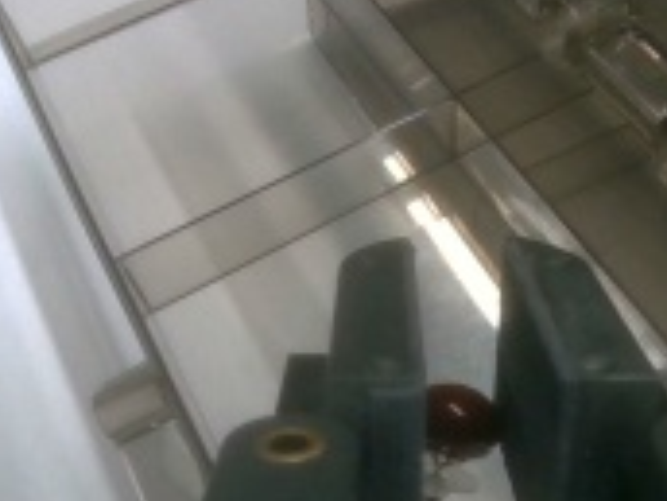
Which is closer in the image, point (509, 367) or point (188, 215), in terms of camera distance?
point (509, 367)

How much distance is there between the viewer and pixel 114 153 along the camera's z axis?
0.700ft

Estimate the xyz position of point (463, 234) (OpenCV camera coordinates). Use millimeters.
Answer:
(30, -4, 189)

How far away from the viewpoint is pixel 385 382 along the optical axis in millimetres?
74

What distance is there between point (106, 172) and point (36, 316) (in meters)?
0.04

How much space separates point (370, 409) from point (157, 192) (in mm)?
143

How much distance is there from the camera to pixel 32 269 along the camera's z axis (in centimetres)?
19.7

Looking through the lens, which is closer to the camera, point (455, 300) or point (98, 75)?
point (455, 300)

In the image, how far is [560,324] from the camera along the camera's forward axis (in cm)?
8.1

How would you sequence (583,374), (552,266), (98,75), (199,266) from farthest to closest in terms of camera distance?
(98,75)
(199,266)
(552,266)
(583,374)

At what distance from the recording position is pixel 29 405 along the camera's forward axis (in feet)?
0.58

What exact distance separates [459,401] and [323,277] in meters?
0.10

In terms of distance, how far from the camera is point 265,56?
0.756 ft

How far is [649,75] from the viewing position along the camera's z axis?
0.340 ft

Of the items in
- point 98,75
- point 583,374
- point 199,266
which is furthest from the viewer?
point 98,75

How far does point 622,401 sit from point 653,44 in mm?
54

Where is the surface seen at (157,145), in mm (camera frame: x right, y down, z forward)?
(-44, -26, 214)

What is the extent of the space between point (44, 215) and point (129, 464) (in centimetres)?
6.8

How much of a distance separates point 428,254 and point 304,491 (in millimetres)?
131

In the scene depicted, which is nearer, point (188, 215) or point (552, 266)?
point (552, 266)

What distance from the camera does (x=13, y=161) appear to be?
21.5cm

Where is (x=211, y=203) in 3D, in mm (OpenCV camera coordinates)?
(-29, -11, 203)

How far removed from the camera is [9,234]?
0.664 ft
